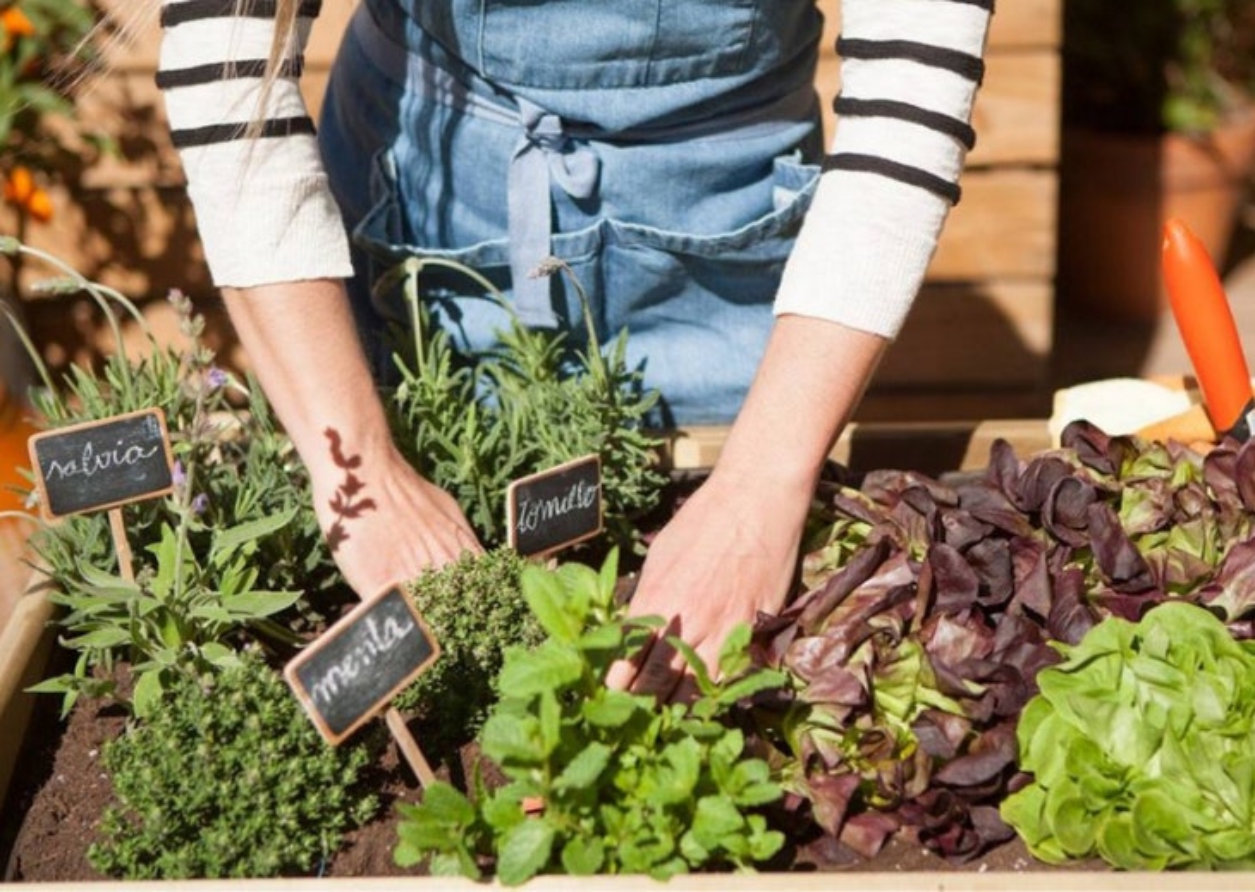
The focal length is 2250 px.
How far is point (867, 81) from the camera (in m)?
1.43
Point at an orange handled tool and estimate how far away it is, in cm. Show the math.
Position in the image: (1207, 330)
Opposite edges: (1173, 219), (1242, 439)
Size in pixels = sqrt((1242 - 1173)**2 + (439 - 219)**2) = 231 px
Real size ~ 15.7 cm
Depth = focal length * real size / size in pixels = 2250 * 15.7 / 231 = 152.9 cm
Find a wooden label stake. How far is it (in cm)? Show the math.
Position in the image: (554, 507)
Opposite edges: (508, 542), (600, 473)
Size in pixels = sqrt((600 - 508)**2 + (542 - 473)**2) = 115 px
Real size ~ 7.4 cm
Depth = focal length * real size / size in pixels = 2250 * 7.4 / 115 = 144.8 cm
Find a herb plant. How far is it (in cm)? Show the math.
Position in the image: (521, 415)
Opposite edges: (394, 360), (662, 476)
Size in pixels = sqrt((662 - 394)**2 + (476 - 360)**2) = 292 px
Real size ~ 20.4 cm
Depth = focal length * real size / size in pixels = 2250 * 20.4 / 292 = 157.2 cm
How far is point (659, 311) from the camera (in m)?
1.69
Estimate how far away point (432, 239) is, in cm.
168.3
